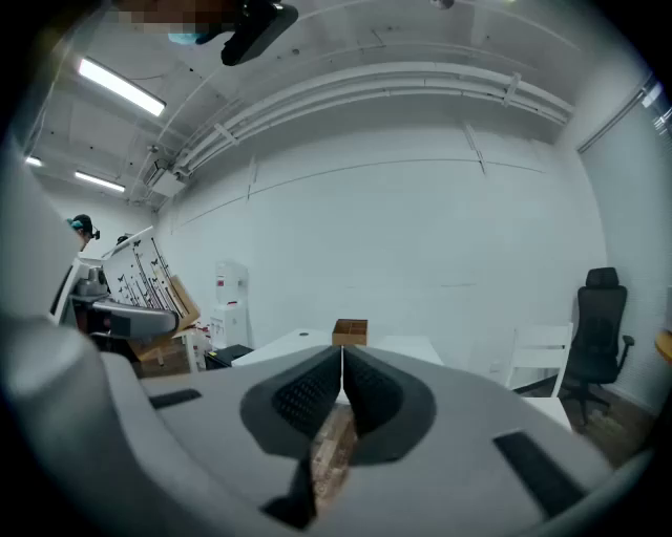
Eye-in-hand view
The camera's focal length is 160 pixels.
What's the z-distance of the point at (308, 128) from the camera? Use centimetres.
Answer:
161.9 centimetres.
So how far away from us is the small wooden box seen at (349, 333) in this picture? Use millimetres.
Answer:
881 millimetres.
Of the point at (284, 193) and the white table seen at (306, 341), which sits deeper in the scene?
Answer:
The point at (284, 193).
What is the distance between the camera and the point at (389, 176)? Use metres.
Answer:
1.265 metres.
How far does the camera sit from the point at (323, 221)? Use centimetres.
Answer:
138.9 centimetres.
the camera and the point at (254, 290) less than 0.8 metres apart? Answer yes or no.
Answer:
No.
